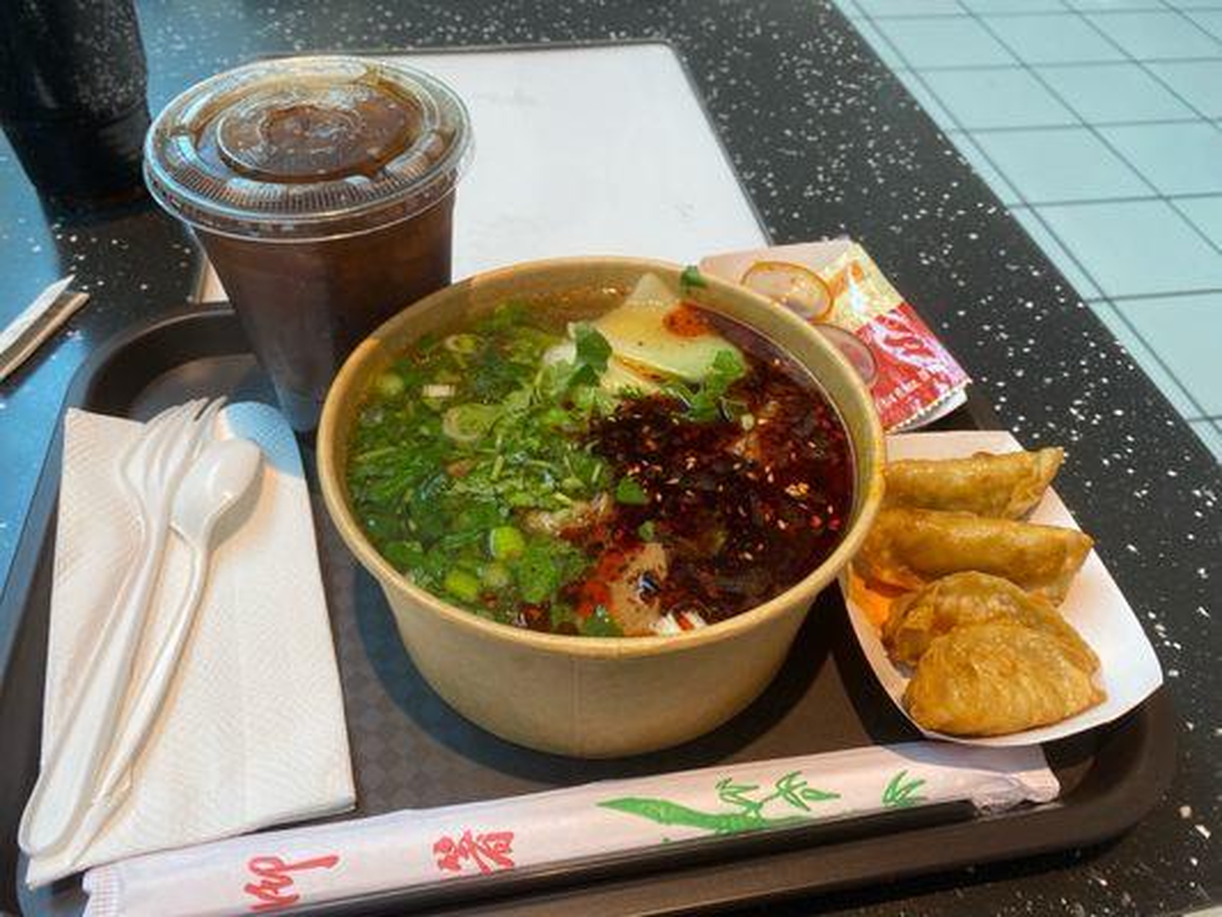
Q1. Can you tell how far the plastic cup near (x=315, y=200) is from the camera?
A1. 13.5 inches

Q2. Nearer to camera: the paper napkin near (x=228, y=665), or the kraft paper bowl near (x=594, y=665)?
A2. The kraft paper bowl

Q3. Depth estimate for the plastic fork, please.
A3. 13.7 inches

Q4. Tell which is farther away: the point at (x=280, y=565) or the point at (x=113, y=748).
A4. The point at (x=280, y=565)

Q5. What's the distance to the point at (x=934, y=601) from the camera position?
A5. 14.2 inches

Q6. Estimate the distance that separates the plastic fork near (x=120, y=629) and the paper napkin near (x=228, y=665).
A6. 1.2 inches

